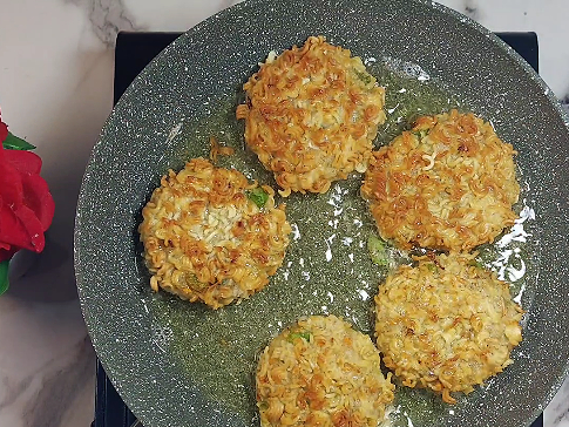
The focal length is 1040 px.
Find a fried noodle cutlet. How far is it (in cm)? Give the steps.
Position in the image: (312, 115)
Opposite edges: (296, 191), (327, 42)
Size in pixels = √((327 − 296)² + (191 − 42)²) = 152 px
Real size ≈ 8.6 cm
Distance from the camera = focal length × real size / size in pixels = 1040 × 8.6 / 152 = 58.8 cm
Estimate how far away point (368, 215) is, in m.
0.62
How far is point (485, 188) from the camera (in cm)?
59.5
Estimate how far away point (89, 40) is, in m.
0.65
